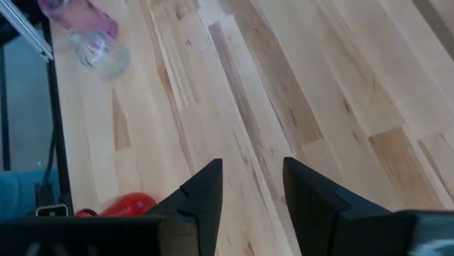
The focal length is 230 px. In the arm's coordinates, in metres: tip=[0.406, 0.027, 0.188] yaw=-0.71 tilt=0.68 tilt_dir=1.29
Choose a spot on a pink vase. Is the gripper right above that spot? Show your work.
Pink vase: pixel (74, 13)
Going straight down, the gripper lands at: (291, 180)
Error right in the image ~ -0.306 m
Error up in the image ~ 0.254 m
Image right, in the arm's axes = (cos(yaw), sin(yaw)) = (cos(-0.71), sin(-0.71)) = (0.758, -0.652)
Image up, in the arm's axes = (-sin(yaw), cos(yaw)) = (0.652, 0.758)
Move = error right * image right + error up * image up = -0.306 * (0.758, -0.652) + 0.254 * (0.652, 0.758) = (-0.066, 0.392) m
Goal = tip + move = (0.406, 0.027) + (-0.066, 0.392) = (0.340, 0.419) m
Length of the move = sqrt((-0.066)**2 + 0.392**2) = 0.398 m
Lined up (within 0.02 m)? 0.398 >= 0.02, so no
